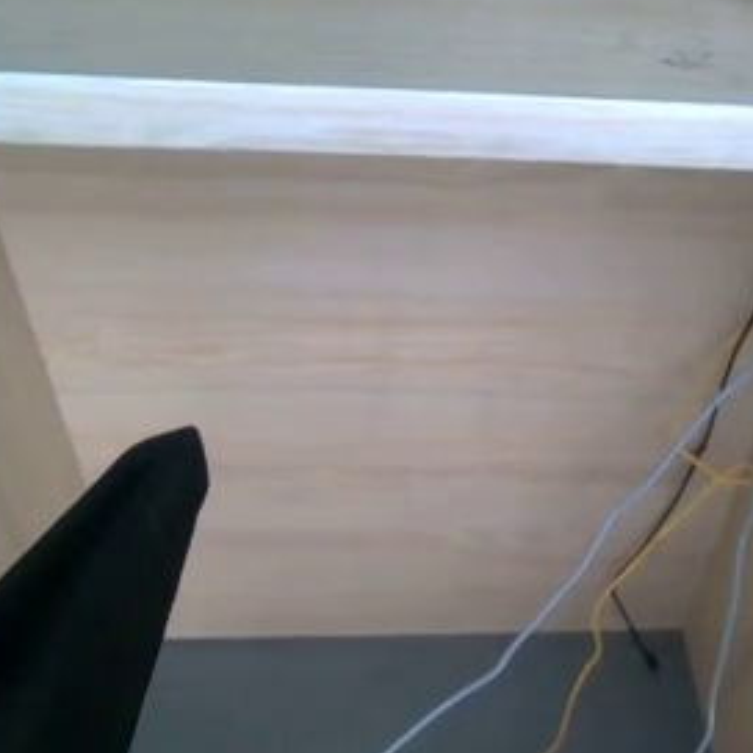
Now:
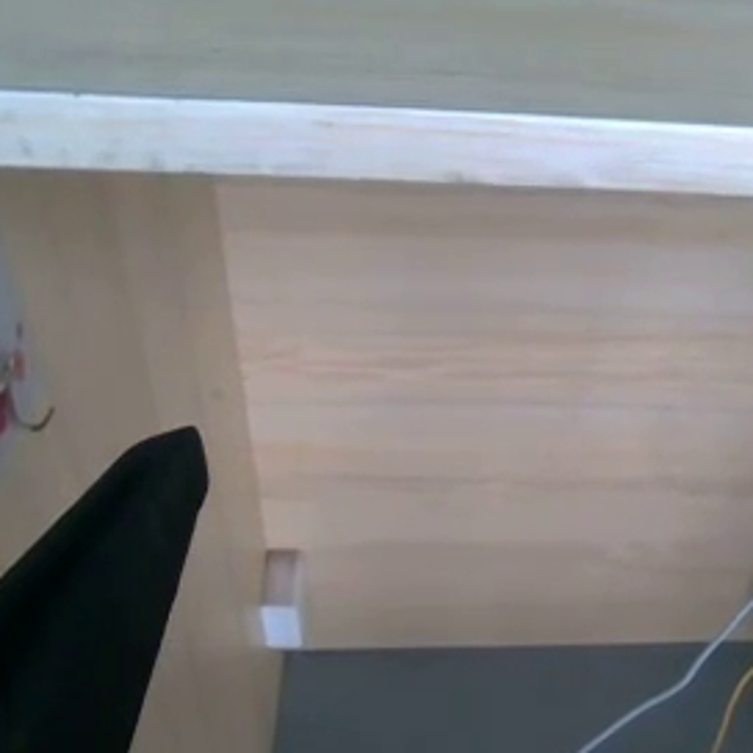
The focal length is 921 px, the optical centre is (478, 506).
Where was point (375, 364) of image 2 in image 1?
[175, 345]
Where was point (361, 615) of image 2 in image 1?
[215, 600]
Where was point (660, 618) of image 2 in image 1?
[520, 608]
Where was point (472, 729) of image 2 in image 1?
[321, 714]
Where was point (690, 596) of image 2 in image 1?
[546, 585]
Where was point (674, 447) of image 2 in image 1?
[496, 432]
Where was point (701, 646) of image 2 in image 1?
[565, 636]
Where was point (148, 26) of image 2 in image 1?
out of view
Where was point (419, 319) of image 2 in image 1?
[210, 301]
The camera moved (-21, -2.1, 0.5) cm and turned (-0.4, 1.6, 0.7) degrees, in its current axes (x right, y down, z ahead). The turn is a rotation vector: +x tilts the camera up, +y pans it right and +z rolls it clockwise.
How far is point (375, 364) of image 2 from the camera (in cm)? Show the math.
In image 1: (175, 345)
Lens distortion: small
With the camera's turn undone = (175, 345) rotated by (0.4, -1.6, -0.7) degrees = (144, 341)
Parallax in x = 144 - 375 = -231 px
Pixels from centre = 144 - 478 = -334 px
Depth = (focal length * move right - pixels from centre * move ahead) / parallax = (921 * (-21) - (-334) * 0.5) / (-231) = (-19341 - (-167)) / (-231) = -19174 / (-231) = 83.0 cm
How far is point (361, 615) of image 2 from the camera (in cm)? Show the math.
In image 1: (215, 600)
Lens distortion: small
With the camera's turn undone = (215, 600) rotated by (0.4, -1.6, -0.7) degrees = (188, 598)
Parallax in x = 188 - 361 = -173 px
Pixels from centre = 188 - 478 = -290 px
Depth = (focal length * move right - pixels from centre * move ahead) / parallax = (921 * (-21) - (-290) * 0.5) / (-173) = (-19341 - (-145)) / (-173) = -19196 / (-173) = 111.0 cm
